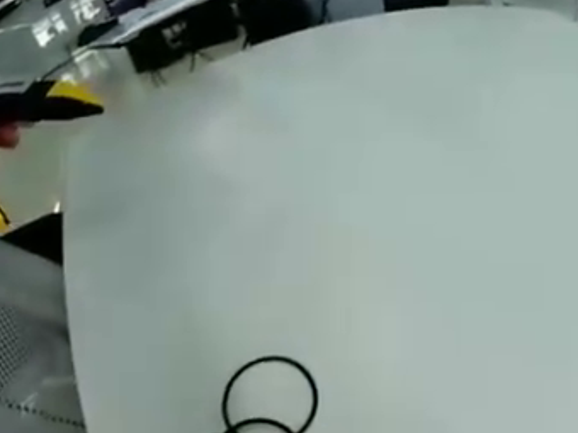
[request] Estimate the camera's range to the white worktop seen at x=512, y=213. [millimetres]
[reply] 195 millimetres.
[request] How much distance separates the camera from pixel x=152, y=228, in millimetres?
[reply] 247 millimetres.
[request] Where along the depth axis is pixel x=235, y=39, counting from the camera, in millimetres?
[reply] 3286 millimetres.
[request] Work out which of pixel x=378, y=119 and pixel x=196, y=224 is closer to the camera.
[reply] Pixel x=196, y=224.
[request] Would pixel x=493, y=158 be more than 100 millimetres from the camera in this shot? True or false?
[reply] True.
